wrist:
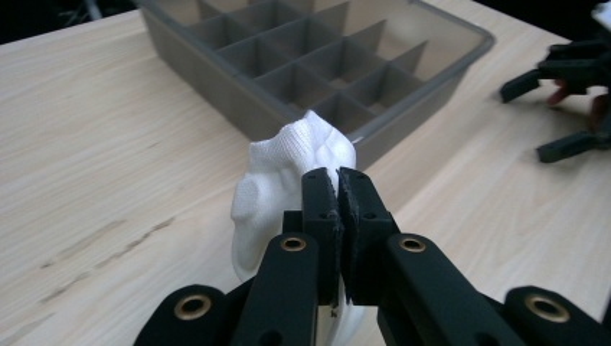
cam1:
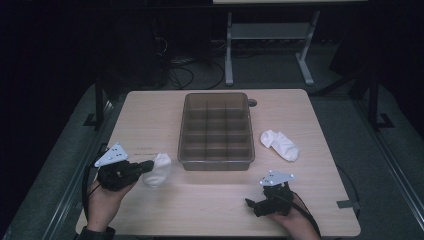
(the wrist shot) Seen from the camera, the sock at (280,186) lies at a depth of 138 mm.
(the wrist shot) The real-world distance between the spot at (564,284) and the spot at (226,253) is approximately 252 mm.
